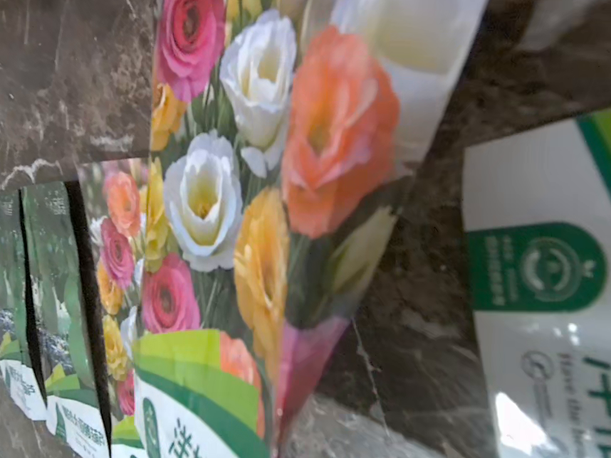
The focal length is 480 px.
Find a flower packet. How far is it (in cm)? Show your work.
Position in the image: (50, 239)
Edge pixels: (40, 184), (81, 457)
Size in the image = √((81 - 40)² + (457 - 184)²) = 276 px
Real size ≈ 17.4 cm
Distance from the camera = focal length · real size / size in the image = 480 · 17.4 / 276 = 30.3 cm
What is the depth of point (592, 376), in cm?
9.2
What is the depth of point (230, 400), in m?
0.112
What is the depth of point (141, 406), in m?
0.150
